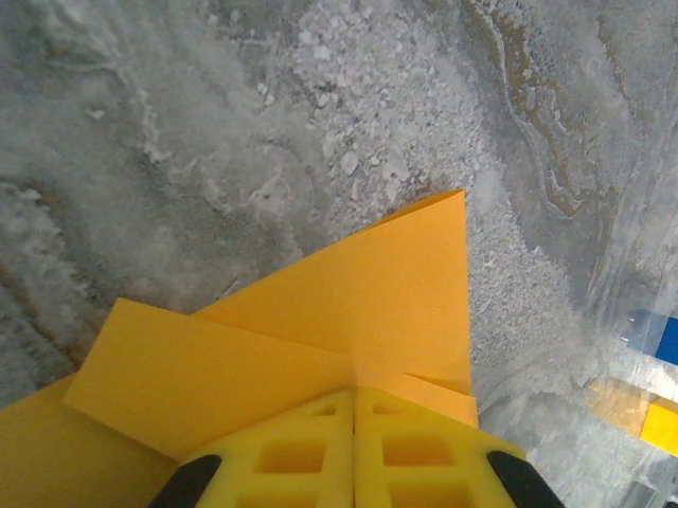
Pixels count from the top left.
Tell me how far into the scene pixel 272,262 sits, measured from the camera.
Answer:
Measured from the camera, pixel 272,262 is 7.2 cm away.
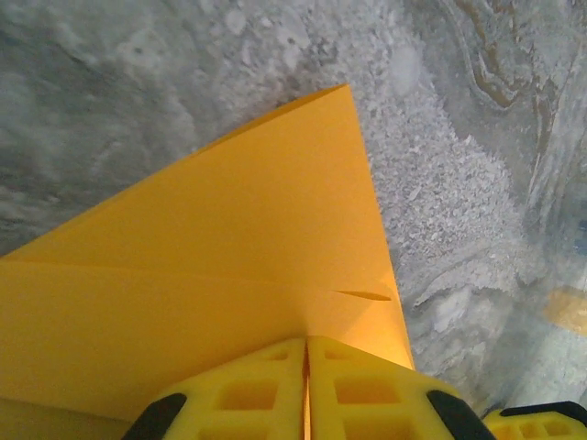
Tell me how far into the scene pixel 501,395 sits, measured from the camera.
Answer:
Measured from the camera, pixel 501,395 is 20.0 cm away.
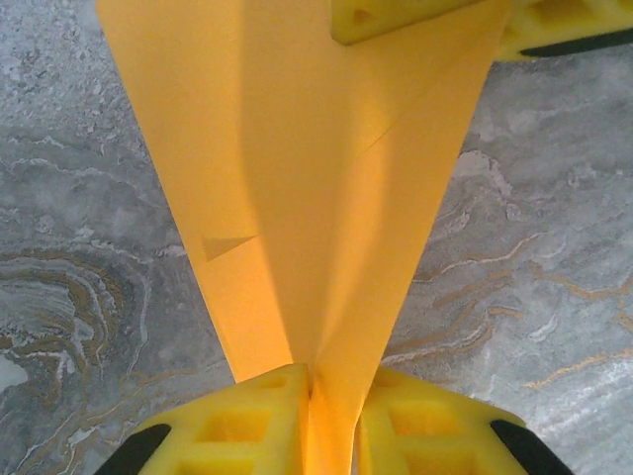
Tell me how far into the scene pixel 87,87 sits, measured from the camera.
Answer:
Measured from the camera, pixel 87,87 is 13.0 cm away.
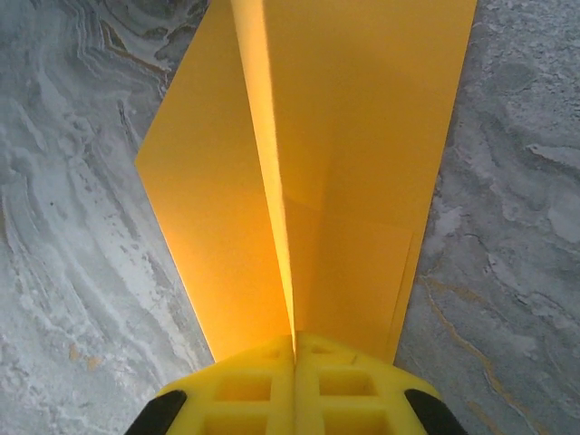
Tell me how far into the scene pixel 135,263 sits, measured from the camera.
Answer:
Measured from the camera, pixel 135,263 is 11.3 cm away.
